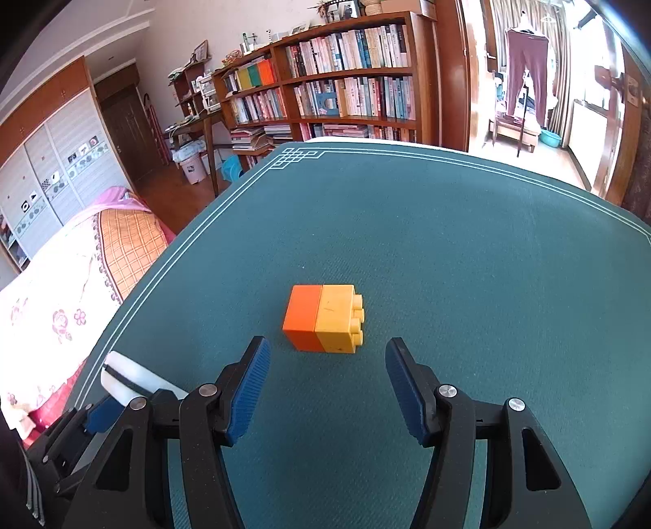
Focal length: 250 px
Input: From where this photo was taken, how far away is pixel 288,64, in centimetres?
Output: about 103.3 centimetres
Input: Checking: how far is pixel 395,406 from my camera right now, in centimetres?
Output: about 12.5 centimetres
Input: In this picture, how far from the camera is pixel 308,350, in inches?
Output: about 6.2 inches
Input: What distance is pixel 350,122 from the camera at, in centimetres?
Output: about 107.9 centimetres
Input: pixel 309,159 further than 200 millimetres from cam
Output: yes
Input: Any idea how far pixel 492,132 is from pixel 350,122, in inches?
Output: about 90.2 inches
